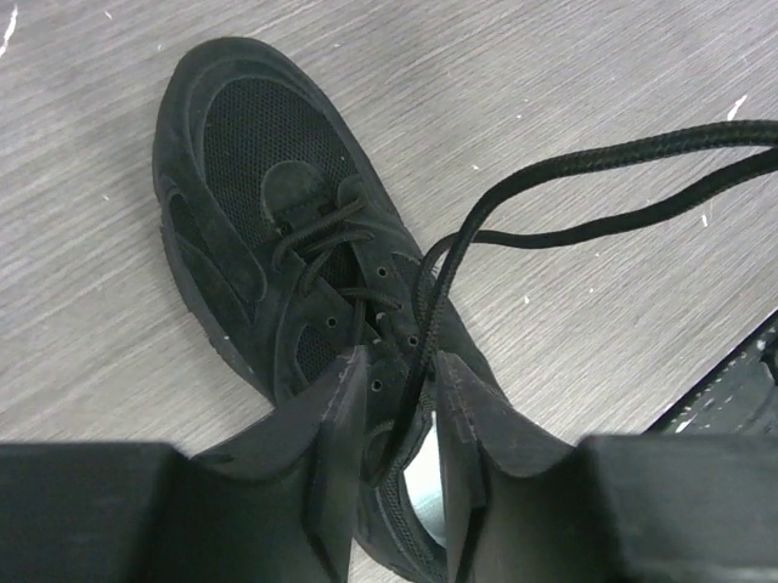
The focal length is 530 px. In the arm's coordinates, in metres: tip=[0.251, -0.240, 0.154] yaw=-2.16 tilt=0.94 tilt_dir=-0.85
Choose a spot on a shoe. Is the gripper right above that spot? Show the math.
Shoe: at (294, 254)
Spot straight below the gripper: (311, 334)
Offset right in the image ≈ -0.019 m
Offset up in the image ≈ 0.035 m
Image right, in the arm's axes = (cos(yaw), sin(yaw)) = (cos(-2.16), sin(-2.16)) = (-0.556, -0.831)
Image up, in the arm's axes = (-sin(yaw), cos(yaw)) = (0.831, -0.556)
Move = offset right × image right + offset up × image up = -0.019 × (-0.556, -0.831) + 0.035 × (0.831, -0.556) = (0.040, -0.004) m
New position = tip + move = (0.251, -0.240) + (0.040, -0.004) = (0.291, -0.244) m
Length of the move = √(0.040² + (-0.004)²) = 0.040 m
Lined up (within 0.02 m)? 0.040 ≥ 0.02, so no
